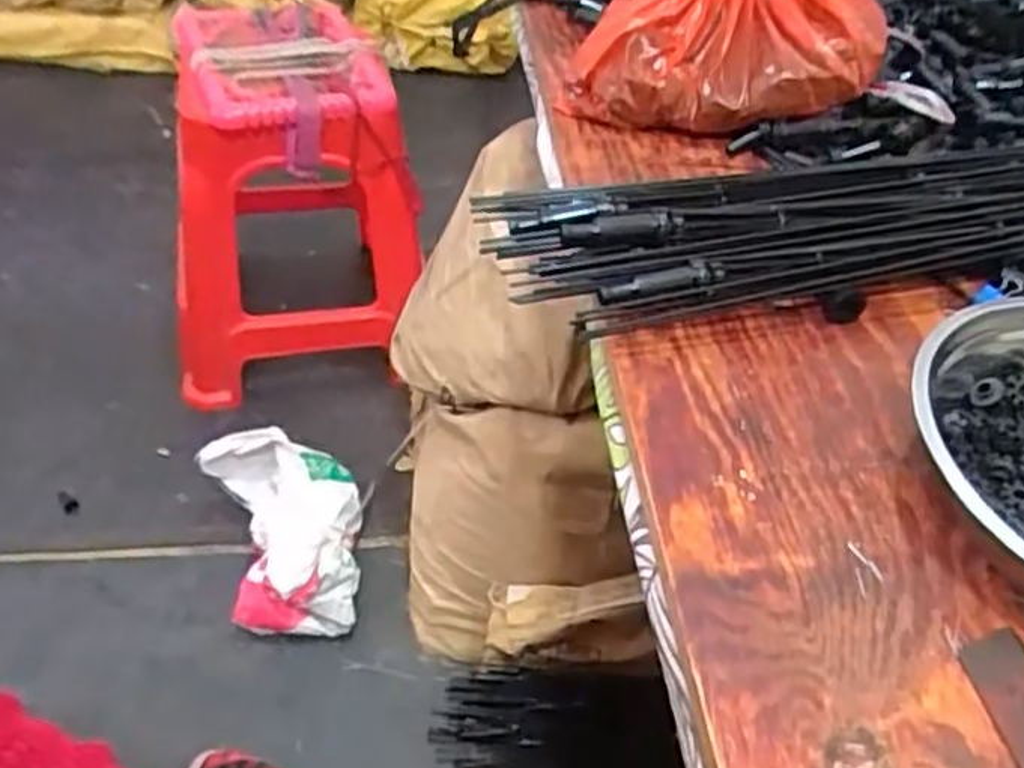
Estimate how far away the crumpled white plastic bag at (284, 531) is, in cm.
123.5
